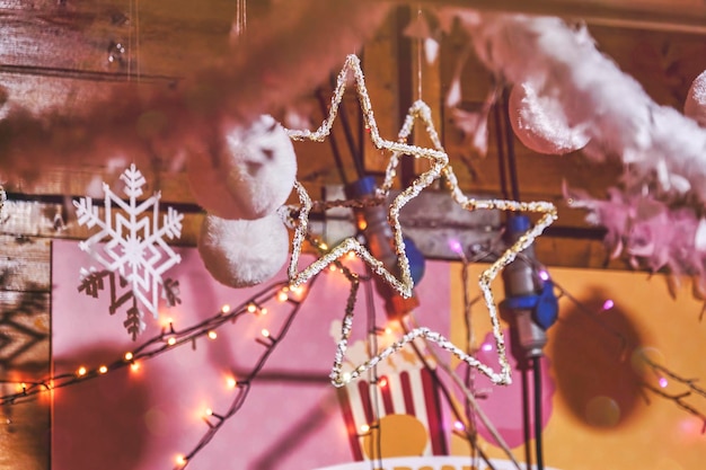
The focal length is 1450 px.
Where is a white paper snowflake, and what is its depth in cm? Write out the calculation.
Position in the image: (132, 237)
Edges: (104, 183), (156, 316)
Span in pixels = sqrt((156 - 104)**2 + (316 - 183)**2) = 143 px
Real span ~ 15.1 cm
Depth = focal length * real span / span in pixels = 1450 * 15.1 / 143 = 153.1 cm
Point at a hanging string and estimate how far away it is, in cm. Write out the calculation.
Position in the image: (418, 53)
Edges: (417, 3), (420, 99)
Span in pixels = sqrt((420 - 417)**2 + (99 - 3)**2) = 96 px
Real span ~ 11.0 cm
Depth = focal length * real span / span in pixels = 1450 * 11.0 / 96 = 166.1 cm
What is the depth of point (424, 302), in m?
1.61
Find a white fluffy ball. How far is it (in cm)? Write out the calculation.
Position in the image: (245, 171)
Edges: (197, 202), (291, 142)
Span in pixels = sqrt((291 - 197)**2 + (202 - 142)**2) = 112 px
Real span ~ 9.5 cm
Depth = focal length * real span / span in pixels = 1450 * 9.5 / 112 = 123.0 cm
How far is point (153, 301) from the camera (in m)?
1.53
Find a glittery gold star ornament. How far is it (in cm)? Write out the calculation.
Position in the image: (484, 276)
Edges: (430, 109), (430, 339)
Span in pixels = 339 - 109 = 230 px
Real span ~ 22.1 cm
Depth = focal length * real span / span in pixels = 1450 * 22.1 / 230 = 139.3 cm
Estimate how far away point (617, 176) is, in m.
1.73
